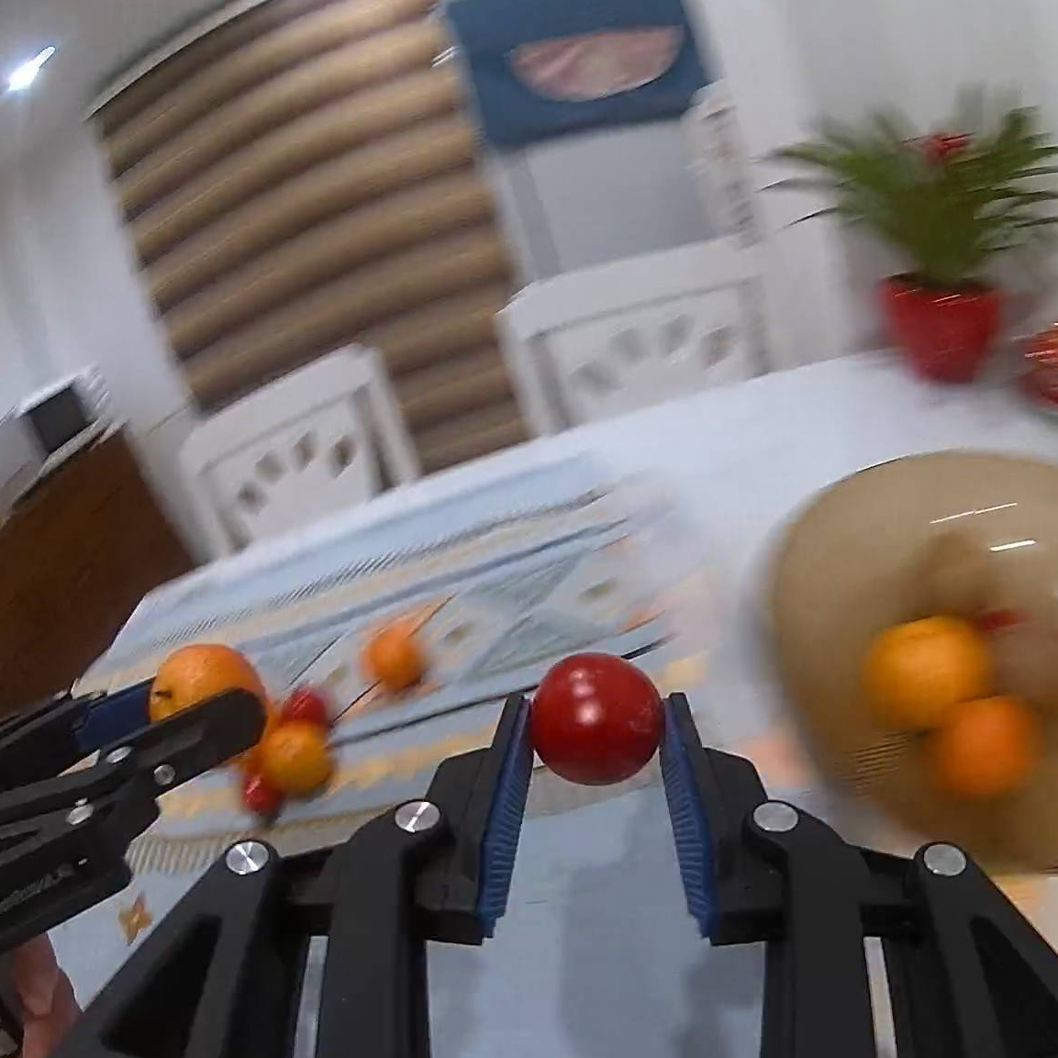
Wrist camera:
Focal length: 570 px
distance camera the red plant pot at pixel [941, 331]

0.493 m

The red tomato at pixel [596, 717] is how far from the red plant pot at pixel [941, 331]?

0.613 m

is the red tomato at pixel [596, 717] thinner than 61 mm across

Yes

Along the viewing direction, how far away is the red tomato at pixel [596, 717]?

0.110 m

